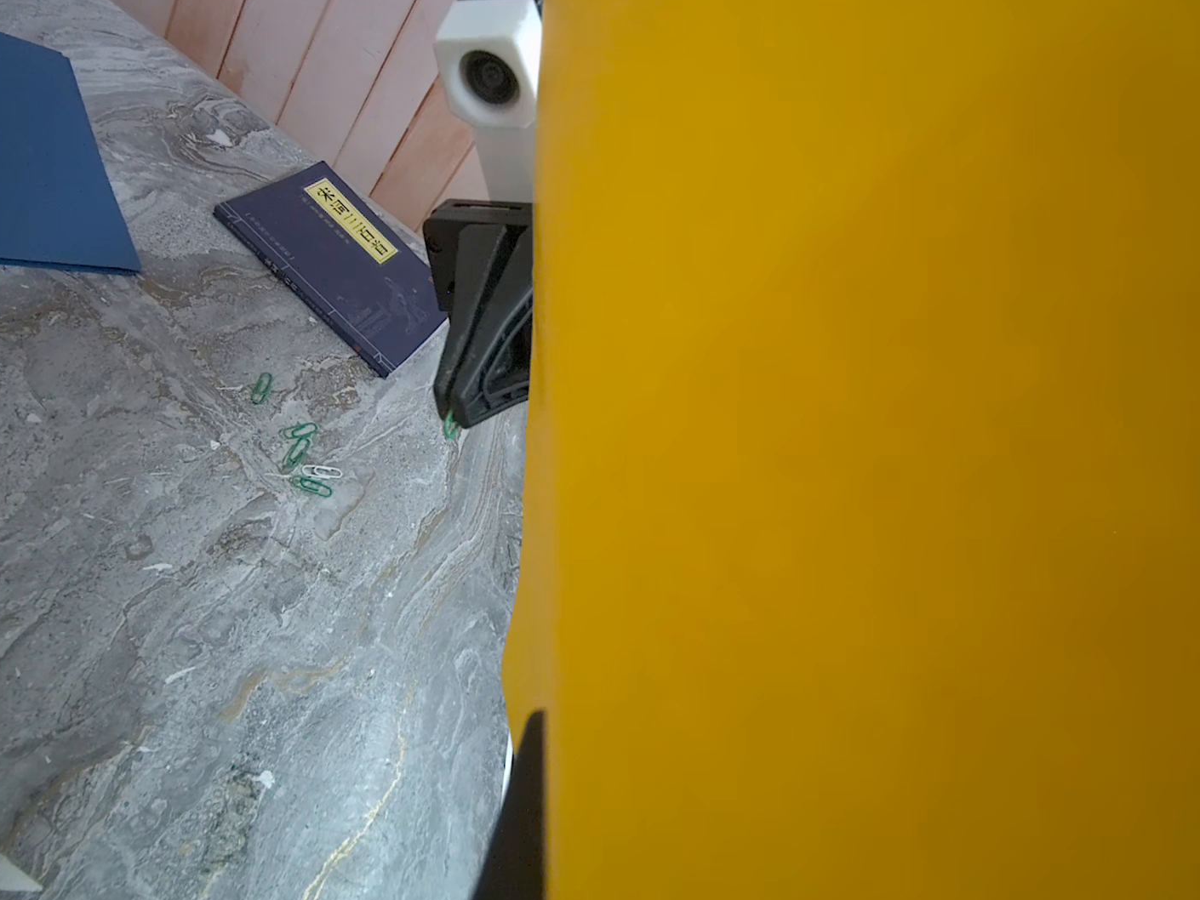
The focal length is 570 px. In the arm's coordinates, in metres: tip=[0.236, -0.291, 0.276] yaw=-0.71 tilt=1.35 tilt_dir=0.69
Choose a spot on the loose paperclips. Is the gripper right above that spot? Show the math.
Loose paperclips: at (299, 452)
Spot straight below the gripper: below the picture
Error right in the picture ≈ -0.028 m
Error up in the picture ≈ 0.232 m
Picture right, in the arm's axes = (cos(yaw), sin(yaw)) = (cos(-0.71), sin(-0.71)) = (0.758, -0.652)
Picture up, in the arm's axes = (-sin(yaw), cos(yaw)) = (0.652, 0.758)
Move = error right × picture right + error up × picture up = -0.028 × (0.758, -0.652) + 0.232 × (0.652, 0.758) = (0.130, 0.194) m
Target = tip + move = (0.236, -0.291) + (0.130, 0.194) = (0.366, -0.097) m
Length of the move = √(0.130² + 0.194²) = 0.234 m
Lined up (within 0.02 m)? 0.234 ≥ 0.02, so no
